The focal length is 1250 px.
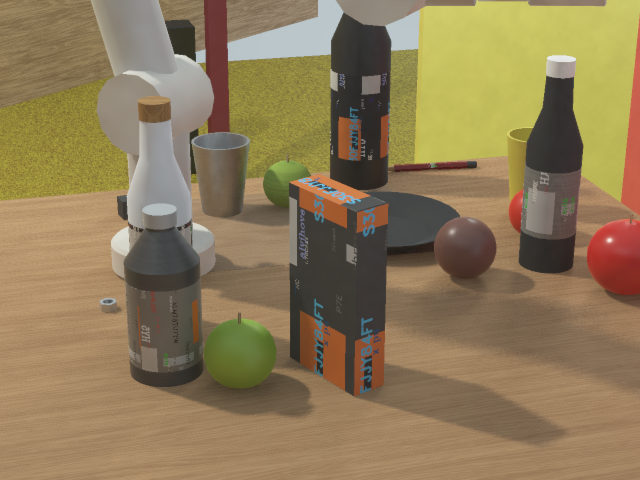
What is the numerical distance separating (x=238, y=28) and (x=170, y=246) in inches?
211.98

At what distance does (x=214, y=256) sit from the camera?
1.361m

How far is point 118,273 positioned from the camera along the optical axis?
133.6cm

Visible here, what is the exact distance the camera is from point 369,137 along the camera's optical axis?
1.576 metres

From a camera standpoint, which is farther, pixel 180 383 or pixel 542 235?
pixel 542 235

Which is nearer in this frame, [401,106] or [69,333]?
[69,333]

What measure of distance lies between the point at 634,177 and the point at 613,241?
0.542 metres

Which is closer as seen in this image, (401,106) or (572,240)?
(572,240)

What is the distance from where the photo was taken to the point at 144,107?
1.133 meters

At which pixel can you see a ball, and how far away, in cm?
[465, 247], 130.2 cm

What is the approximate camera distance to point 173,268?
1079mm

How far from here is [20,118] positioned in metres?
5.052

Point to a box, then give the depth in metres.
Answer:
(338,282), 1.080 metres

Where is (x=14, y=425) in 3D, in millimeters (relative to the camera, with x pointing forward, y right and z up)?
(1054, -259, -157)

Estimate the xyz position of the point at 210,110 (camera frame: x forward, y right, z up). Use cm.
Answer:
(132.6, -11.7, 13.8)

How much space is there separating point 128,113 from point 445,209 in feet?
1.372

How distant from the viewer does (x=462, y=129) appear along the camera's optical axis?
3153 mm

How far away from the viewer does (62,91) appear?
5436mm

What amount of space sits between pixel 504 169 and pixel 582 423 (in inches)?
26.36
